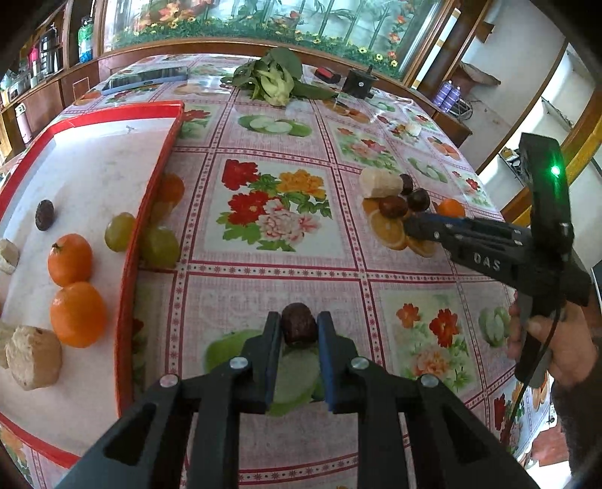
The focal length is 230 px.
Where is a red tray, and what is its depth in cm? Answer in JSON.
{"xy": [149, 196], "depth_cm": 11.4}
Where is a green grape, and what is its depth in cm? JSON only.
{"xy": [119, 232], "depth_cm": 10.7}
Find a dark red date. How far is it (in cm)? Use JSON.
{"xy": [300, 326], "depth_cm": 11.3}
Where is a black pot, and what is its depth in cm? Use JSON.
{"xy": [358, 82], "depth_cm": 37.5}
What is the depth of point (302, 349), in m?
0.124
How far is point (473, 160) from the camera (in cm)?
114.5
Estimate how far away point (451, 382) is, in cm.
13.4
